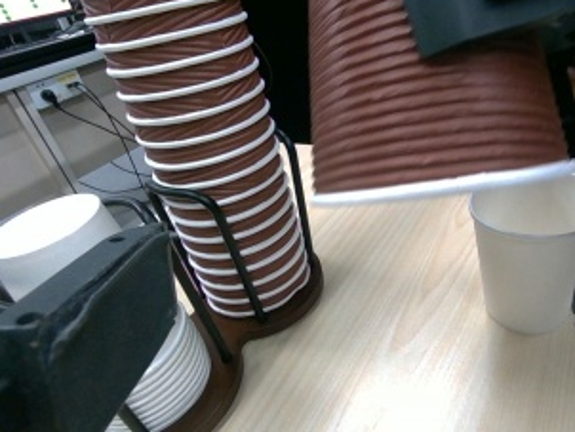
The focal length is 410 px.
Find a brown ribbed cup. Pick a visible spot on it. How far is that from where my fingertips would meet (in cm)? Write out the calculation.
Where the fingertips would meet: at (375, 231), depth ≈ 11.4 cm
Brown ribbed cup: at (419, 120), depth ≈ 11.0 cm
Forward = object depth - fingertip depth = 11.0 - 11.4 = -0.4 cm
Right of the fingertips ≈ 1.2 cm
Down from the fingertips ≈ -3.0 cm
Distance = sqrt(forward^2 + right^2 + down^2) = sqrt((-0.4)^2 + 1.2^2 + (-3.0)^2) = 3.3 cm
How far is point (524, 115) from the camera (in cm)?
11.2
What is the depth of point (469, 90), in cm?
10.8
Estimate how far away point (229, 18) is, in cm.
22.5
